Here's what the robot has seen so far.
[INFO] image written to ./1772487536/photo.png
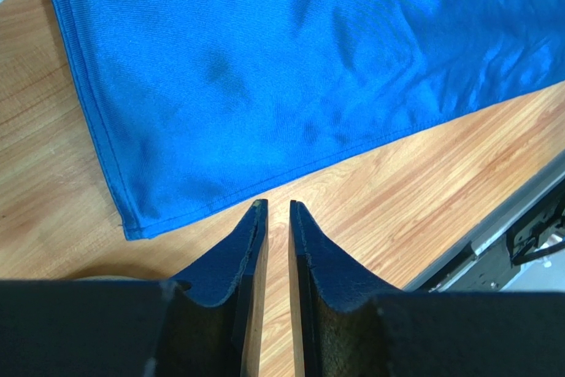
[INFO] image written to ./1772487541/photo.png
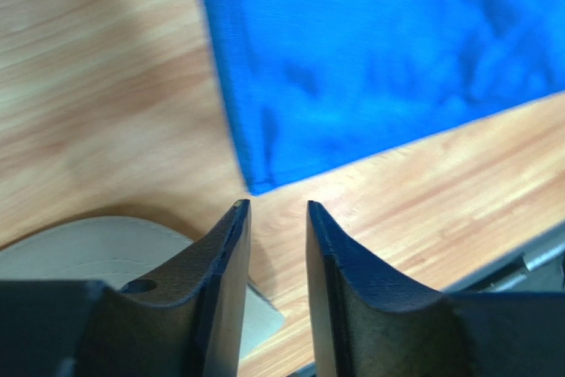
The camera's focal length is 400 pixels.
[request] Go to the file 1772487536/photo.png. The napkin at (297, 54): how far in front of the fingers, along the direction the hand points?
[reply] 8.4cm
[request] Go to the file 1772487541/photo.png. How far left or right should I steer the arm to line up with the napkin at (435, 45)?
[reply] Right 7.4cm
